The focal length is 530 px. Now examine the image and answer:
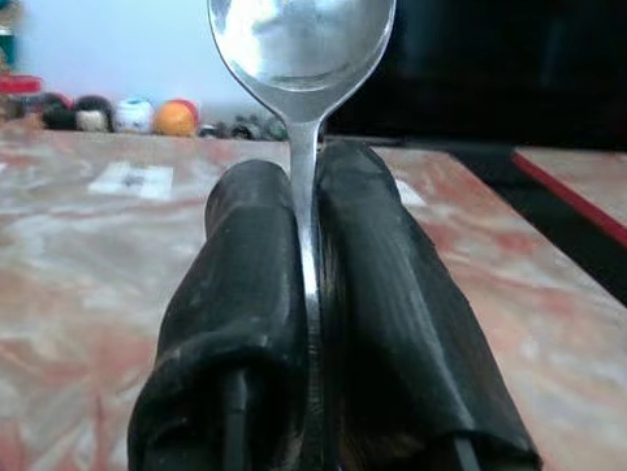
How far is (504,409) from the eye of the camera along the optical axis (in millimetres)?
72

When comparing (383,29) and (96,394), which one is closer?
(383,29)

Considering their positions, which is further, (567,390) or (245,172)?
(567,390)

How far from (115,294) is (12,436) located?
0.141m

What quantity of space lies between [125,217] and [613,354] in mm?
439

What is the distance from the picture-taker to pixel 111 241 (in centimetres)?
47.4

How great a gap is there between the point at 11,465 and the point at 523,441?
0.879ft

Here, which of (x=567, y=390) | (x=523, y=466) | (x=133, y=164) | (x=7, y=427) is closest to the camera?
(x=523, y=466)

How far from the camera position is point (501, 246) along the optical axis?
56.0 centimetres

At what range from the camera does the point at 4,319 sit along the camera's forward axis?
0.355m

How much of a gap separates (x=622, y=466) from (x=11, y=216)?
0.526m

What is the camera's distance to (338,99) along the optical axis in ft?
0.360

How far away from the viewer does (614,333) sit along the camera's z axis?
431mm

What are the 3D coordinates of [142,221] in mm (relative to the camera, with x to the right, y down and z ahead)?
(-171, -14, 517)

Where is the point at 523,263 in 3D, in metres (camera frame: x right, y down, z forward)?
(0.205, 0.027, 0.529)

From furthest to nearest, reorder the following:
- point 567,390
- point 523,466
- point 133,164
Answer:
point 133,164, point 567,390, point 523,466

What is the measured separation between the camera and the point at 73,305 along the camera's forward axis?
0.379 metres

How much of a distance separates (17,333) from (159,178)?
316mm

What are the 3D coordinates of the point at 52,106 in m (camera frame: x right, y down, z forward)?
(-0.503, -0.249, 0.979)

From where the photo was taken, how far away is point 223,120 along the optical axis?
1091 millimetres

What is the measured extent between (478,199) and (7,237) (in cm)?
53.3

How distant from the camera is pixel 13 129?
0.783 metres

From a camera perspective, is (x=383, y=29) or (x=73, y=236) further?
(x=73, y=236)
